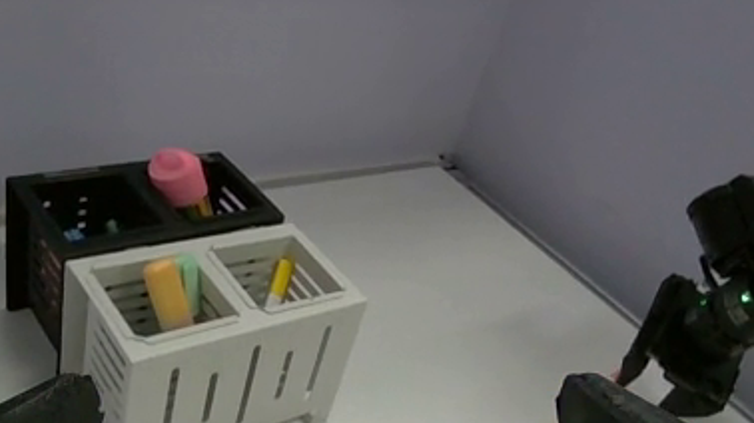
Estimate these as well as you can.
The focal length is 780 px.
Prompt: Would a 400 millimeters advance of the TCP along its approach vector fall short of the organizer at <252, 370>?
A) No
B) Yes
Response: A) No

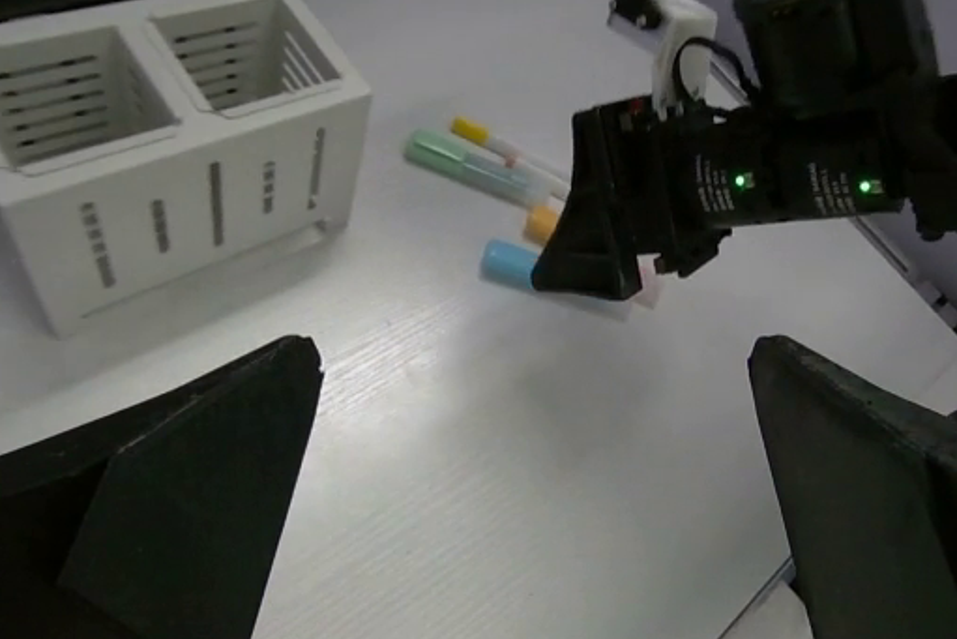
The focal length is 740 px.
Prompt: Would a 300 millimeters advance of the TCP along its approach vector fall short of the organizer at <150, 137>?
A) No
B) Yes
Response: A) No

